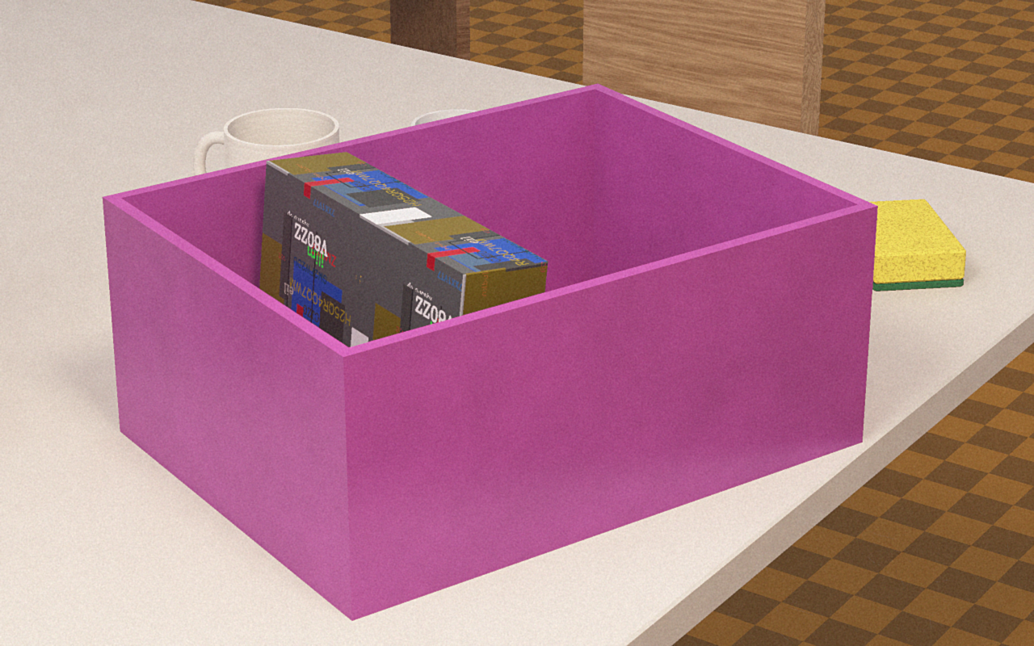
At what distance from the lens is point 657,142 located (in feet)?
5.63

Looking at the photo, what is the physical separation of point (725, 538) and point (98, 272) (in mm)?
622

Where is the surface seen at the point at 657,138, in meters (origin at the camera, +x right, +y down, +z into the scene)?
(0.100, -0.131, 1.714)

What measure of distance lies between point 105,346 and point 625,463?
17.97 inches

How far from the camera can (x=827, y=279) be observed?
60.87 inches

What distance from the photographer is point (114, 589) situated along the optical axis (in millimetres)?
1443

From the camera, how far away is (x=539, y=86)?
2299 millimetres

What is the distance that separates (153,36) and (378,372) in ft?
3.83

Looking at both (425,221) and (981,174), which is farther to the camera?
(981,174)

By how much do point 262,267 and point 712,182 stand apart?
316 millimetres

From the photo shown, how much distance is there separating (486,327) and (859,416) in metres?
0.33

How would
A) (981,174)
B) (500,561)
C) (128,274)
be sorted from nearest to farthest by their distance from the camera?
1. (500,561)
2. (128,274)
3. (981,174)

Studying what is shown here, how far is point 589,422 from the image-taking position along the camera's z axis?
1.47m

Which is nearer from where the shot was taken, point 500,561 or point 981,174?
point 500,561

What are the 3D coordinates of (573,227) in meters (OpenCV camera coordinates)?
(0.042, -0.071, 1.796)

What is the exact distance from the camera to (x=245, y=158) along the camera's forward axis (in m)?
1.87

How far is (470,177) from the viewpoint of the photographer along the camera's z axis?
67.86 inches

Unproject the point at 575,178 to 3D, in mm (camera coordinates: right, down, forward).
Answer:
(43, -106, 1781)

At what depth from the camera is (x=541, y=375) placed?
1431 millimetres

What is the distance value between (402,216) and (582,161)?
0.30m

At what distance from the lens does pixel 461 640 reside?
139.1 centimetres

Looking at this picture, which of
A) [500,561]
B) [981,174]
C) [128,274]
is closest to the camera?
[500,561]

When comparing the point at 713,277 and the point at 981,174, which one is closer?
the point at 713,277
